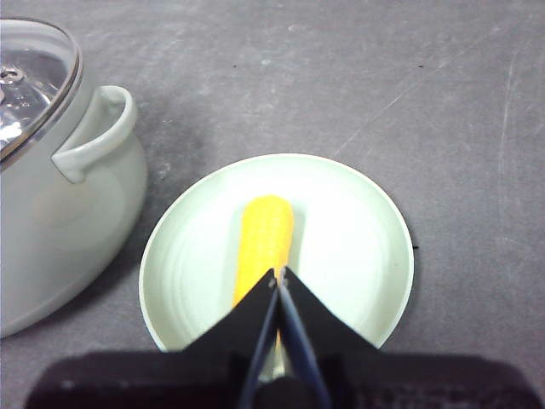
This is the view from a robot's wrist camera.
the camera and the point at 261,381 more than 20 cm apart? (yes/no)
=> No
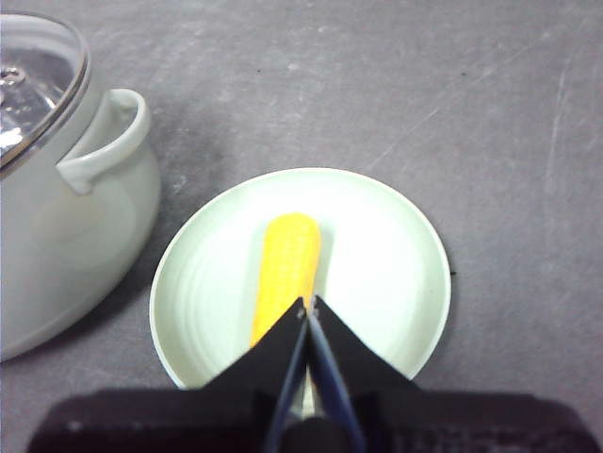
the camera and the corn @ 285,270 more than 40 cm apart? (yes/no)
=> No
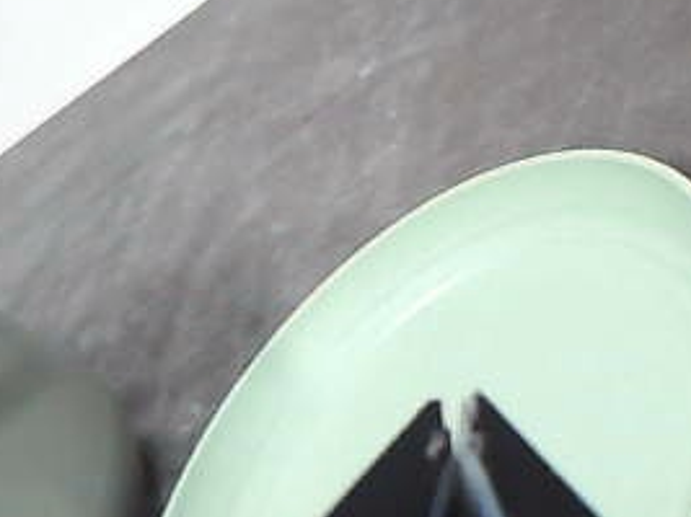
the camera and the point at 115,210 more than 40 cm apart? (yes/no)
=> Yes
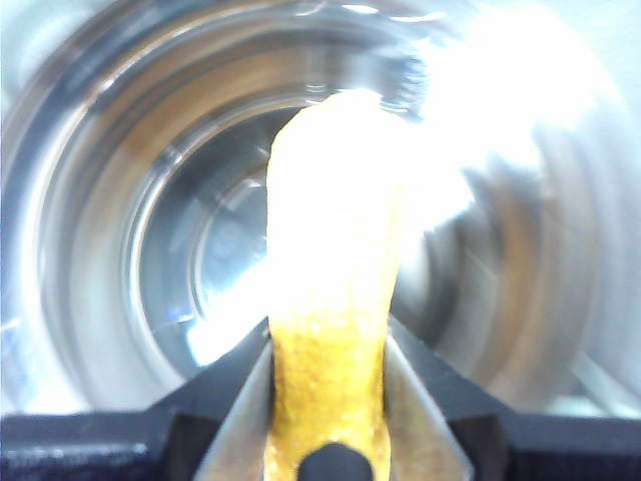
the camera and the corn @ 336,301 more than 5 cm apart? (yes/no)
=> Yes
